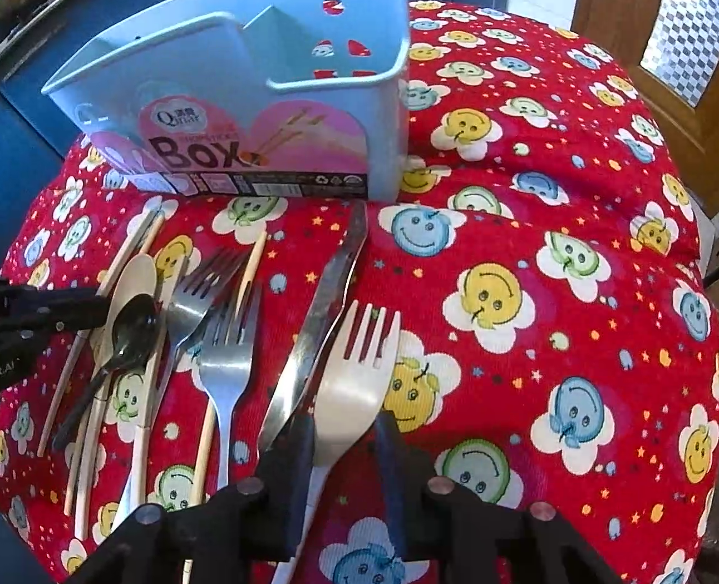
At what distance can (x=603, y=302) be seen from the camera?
127 millimetres

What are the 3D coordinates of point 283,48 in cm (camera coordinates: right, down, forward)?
(-3.4, -12.1, 13.3)

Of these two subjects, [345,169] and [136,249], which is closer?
[345,169]

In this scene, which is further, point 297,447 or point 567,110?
point 567,110

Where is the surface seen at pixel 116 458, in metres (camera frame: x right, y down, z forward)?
(-0.121, 0.079, 0.123)

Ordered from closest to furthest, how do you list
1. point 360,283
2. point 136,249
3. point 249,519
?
point 249,519 < point 360,283 < point 136,249

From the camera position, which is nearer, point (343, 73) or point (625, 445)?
point (625, 445)

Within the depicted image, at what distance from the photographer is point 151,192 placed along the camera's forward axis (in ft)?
0.629

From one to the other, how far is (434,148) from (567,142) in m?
0.086

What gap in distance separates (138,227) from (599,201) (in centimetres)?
27.9

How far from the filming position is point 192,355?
0.139m

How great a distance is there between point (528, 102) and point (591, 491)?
227mm

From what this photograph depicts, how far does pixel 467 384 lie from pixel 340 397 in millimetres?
48

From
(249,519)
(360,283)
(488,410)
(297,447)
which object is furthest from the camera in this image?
(360,283)

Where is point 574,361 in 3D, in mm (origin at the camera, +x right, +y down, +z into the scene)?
(89, 26, 119)

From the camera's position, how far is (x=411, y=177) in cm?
19.4

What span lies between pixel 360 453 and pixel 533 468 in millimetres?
67

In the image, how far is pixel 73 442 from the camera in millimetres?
128

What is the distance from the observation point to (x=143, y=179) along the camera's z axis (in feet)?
0.583

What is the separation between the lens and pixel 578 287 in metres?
0.131

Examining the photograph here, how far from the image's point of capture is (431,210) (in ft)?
0.509

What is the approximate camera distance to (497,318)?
0.131 meters

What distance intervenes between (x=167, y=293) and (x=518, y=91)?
257 millimetres
